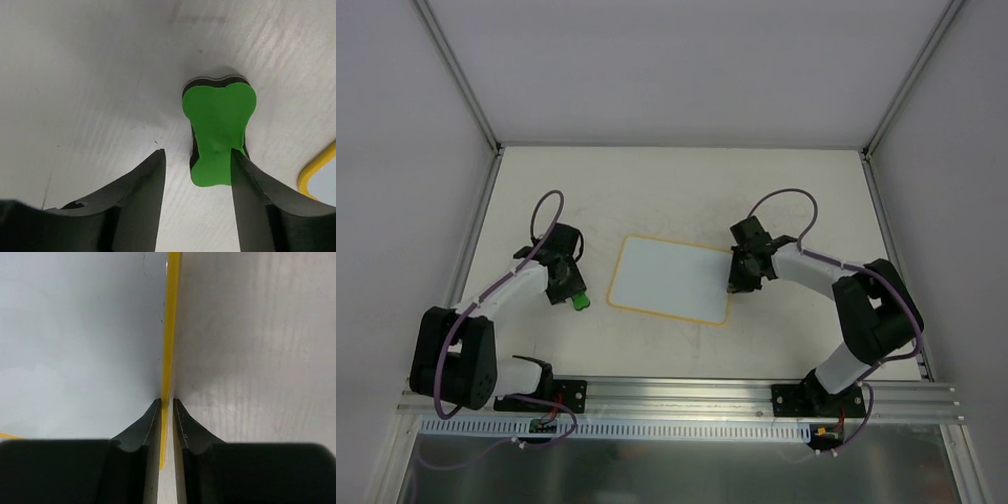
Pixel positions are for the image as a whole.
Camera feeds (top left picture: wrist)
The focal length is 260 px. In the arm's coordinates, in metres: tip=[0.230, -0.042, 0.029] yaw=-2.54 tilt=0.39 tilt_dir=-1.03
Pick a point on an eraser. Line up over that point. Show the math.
Eraser: at (219, 124)
Going straight down, the gripper lands at: (194, 149)
Error right in the picture ≈ 0.014 m
Error up in the picture ≈ 0.018 m
Picture right, in the arm's axes = (cos(yaw), sin(yaw)) = (cos(-2.54), sin(-2.54)) = (-0.824, -0.566)
Picture up, in the arm's axes = (-sin(yaw), cos(yaw)) = (0.566, -0.824)
Move = error right * picture right + error up * picture up = 0.014 * (-0.824, -0.566) + 0.018 * (0.566, -0.824) = (-0.001, -0.023) m
Goal = tip + move = (0.230, -0.042) + (-0.001, -0.023) = (0.229, -0.065) m
Distance to move = sqrt((-0.001)^2 + (-0.023)^2) = 0.023 m
Lined up before moving (within 0.02 m)? 0.023 >= 0.02, so no
